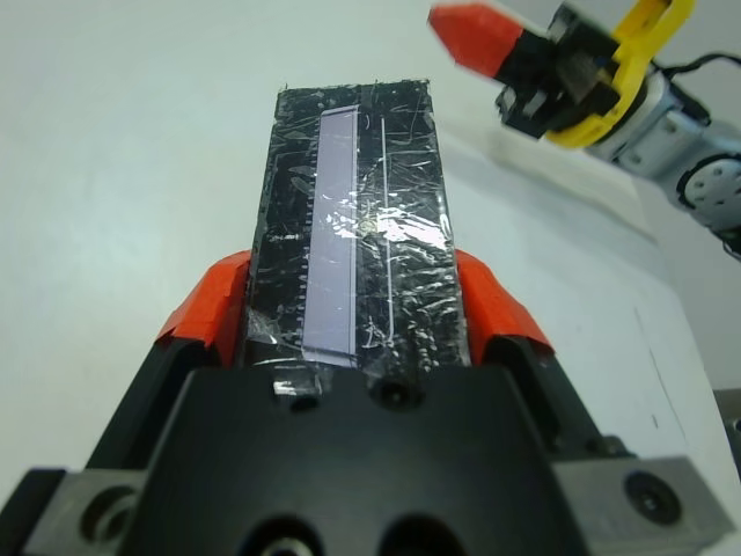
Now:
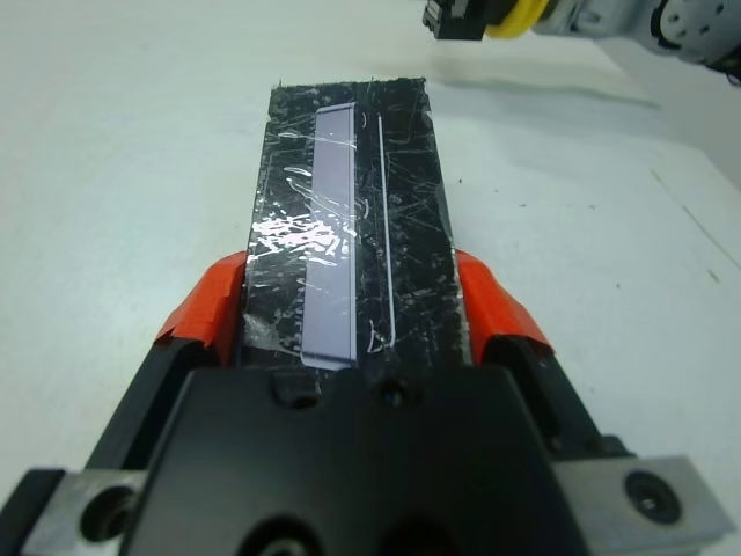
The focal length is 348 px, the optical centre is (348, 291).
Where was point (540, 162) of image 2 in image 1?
[548, 266]
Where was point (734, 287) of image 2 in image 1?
[666, 431]
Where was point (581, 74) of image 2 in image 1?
[607, 195]
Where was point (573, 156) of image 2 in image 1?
[576, 270]
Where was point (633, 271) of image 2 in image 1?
[592, 390]
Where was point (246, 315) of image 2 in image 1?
moved
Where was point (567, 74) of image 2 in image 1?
[595, 191]
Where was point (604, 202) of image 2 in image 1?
[588, 321]
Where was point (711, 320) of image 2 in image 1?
[639, 453]
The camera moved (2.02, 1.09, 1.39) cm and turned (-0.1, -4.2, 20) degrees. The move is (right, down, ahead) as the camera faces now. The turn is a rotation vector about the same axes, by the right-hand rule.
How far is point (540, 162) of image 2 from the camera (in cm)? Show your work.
In image 1: (548, 266)
Lens distortion: small
With the camera's turn undone = (548, 266) rotated by (0.1, 4.2, -20) degrees = (561, 190)
Shift in y = 190 - 162 = 28 px
Pixels from centre = 190 - 291 = -101 px
Depth = (focal length * move down - pixels from centre * move ahead) / shift = (348 * 1.09 - (-101) * 1.39) / 28 = (379.32 - (-140.39)) / 28 = 519.71 / 28 = 18.6 cm
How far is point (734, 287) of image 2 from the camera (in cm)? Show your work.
In image 1: (666, 431)
Lens distortion: too large to triangulate
Estimated depth ~ 14.6 cm
